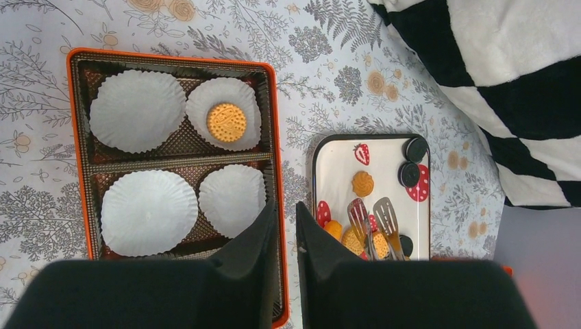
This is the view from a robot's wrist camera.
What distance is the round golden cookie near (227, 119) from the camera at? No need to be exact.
36 cm
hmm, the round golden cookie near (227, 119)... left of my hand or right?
left
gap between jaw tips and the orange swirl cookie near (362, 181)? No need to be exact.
35 cm
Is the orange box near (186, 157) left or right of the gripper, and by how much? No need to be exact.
12 cm left
